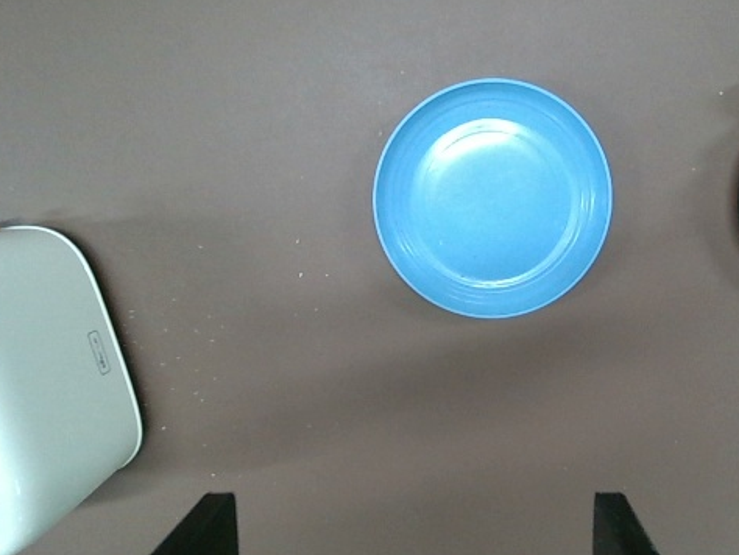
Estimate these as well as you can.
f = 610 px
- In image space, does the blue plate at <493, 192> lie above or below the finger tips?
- Above.
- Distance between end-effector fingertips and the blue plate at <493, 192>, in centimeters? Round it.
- About 38 cm.
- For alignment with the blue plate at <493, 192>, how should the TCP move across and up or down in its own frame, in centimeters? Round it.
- 4 cm to the right / 10 cm up.
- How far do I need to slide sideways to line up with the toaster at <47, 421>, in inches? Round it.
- 11 in to the left.
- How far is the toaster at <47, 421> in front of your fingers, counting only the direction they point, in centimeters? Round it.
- About 26 cm.
